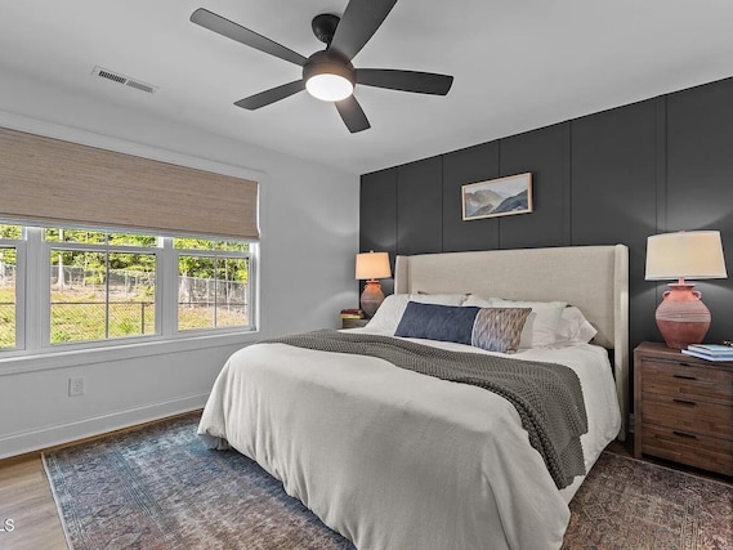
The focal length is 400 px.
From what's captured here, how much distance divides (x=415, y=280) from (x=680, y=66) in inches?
108

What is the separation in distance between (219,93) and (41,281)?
73.3 inches

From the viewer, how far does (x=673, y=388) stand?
92.0 inches

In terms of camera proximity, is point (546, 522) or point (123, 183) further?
point (123, 183)

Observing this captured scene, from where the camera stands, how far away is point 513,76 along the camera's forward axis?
2.61 m

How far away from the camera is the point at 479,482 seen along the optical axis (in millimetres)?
1297

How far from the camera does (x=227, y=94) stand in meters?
2.97

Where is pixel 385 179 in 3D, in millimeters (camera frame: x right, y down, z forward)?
(243, -1160, 4803)

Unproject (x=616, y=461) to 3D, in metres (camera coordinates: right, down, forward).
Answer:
(1.60, 1.19, 2.45)

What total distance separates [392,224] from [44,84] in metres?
3.25

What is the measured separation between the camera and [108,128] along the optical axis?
316 centimetres

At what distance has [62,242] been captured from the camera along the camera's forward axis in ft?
10.0

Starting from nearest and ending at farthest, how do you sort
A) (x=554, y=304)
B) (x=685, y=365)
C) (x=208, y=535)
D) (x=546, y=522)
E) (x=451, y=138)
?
(x=546, y=522) → (x=208, y=535) → (x=685, y=365) → (x=554, y=304) → (x=451, y=138)

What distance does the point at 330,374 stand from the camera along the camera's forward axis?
78.1 inches

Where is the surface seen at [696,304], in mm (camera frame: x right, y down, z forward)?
(2071, 186, 2386)

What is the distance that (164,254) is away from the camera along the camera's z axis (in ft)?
11.7

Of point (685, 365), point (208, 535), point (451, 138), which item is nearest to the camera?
point (208, 535)

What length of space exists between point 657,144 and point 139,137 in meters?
4.04

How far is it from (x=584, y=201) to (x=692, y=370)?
1.52 meters

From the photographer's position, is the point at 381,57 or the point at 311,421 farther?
the point at 381,57

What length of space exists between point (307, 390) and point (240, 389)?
2.25ft

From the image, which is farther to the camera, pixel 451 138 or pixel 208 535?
pixel 451 138

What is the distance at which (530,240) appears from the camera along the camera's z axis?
355cm
